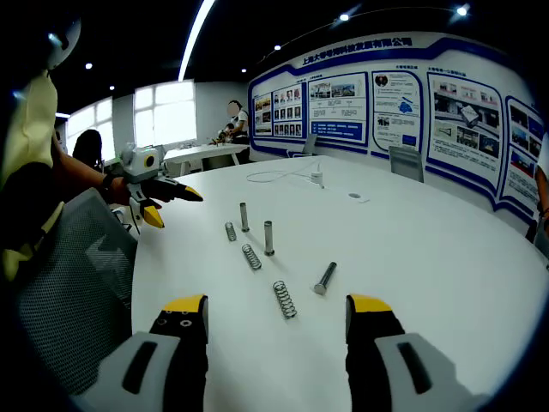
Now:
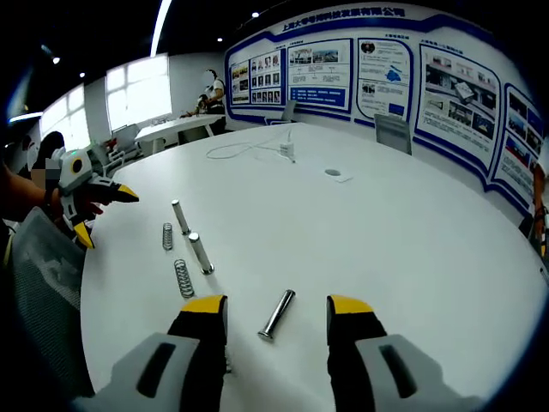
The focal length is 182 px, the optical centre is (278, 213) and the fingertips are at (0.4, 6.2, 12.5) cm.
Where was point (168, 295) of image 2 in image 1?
[237, 269]
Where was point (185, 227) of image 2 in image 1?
[246, 226]
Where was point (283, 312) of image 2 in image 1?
[331, 274]
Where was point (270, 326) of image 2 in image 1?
[323, 280]
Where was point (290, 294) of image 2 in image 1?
[334, 264]
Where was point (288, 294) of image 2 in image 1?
[333, 264]
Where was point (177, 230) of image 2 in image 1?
[236, 228]
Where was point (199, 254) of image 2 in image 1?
[269, 237]
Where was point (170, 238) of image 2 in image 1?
[233, 232]
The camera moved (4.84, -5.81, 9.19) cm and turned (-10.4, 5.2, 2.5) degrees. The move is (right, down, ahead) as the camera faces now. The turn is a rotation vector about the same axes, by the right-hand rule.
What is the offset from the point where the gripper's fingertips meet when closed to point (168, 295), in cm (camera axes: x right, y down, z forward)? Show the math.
Match in image 1: (237, 269)
Lens distortion: too large to triangulate
Depth by eye ≈ 17.0 cm
Right of the camera ≈ -13.0 cm
Down from the camera ≈ 9.8 cm
Offset = (right, down, depth) − fingertips = (-13.0, 9.8, 17.0) − (0.4, 6.2, 12.5) = (-13.4, 3.6, 4.5) cm
Would the fingertips close on that exact spot? no
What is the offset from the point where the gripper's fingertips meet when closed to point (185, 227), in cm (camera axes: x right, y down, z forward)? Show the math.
Match in image 1: (246, 226)
Lens distortion: too large to triangulate
Depth by eye ≈ 25.4 cm
Right of the camera ≈ -14.3 cm
Down from the camera ≈ 2.3 cm
Offset = (right, down, depth) − fingertips = (-14.3, 2.3, 25.4) − (0.4, 6.2, 12.5) = (-14.7, -3.9, 12.9) cm
Would the fingertips close on that exact spot? no
